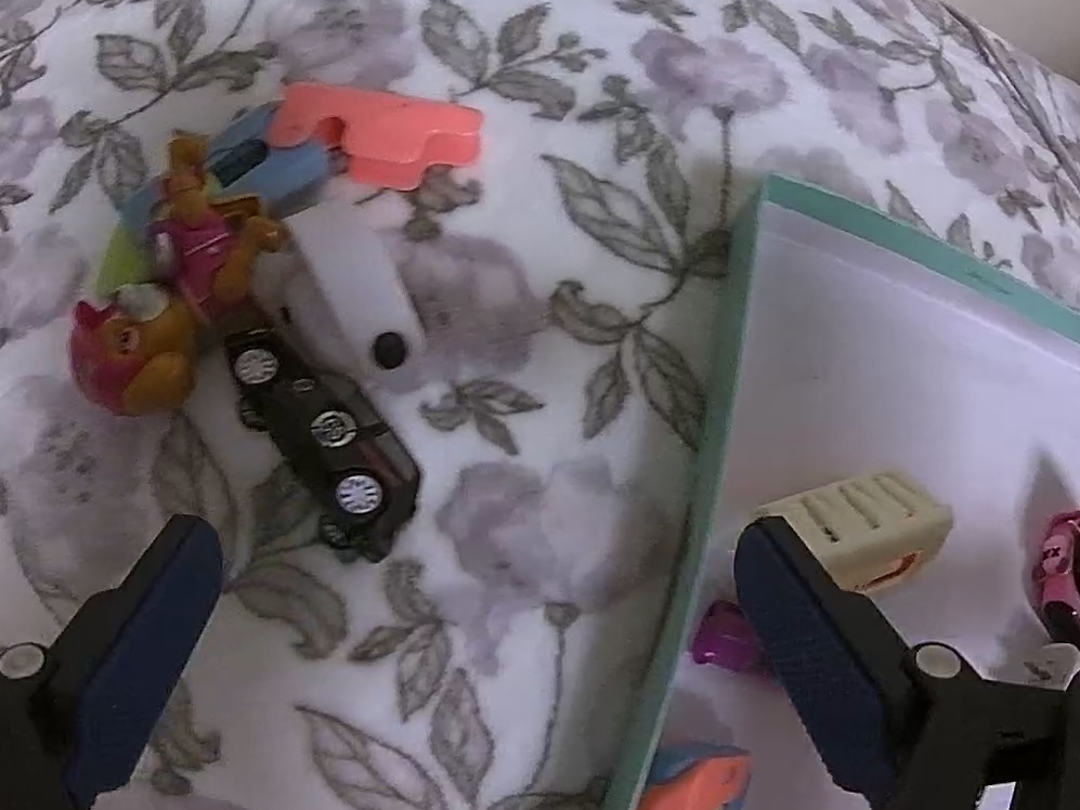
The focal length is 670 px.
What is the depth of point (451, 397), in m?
0.200
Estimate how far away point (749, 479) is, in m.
0.193
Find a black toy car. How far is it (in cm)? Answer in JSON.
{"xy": [328, 433], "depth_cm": 16.4}
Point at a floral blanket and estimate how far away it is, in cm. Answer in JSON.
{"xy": [316, 756], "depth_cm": 16.0}
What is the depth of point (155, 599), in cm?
8.6
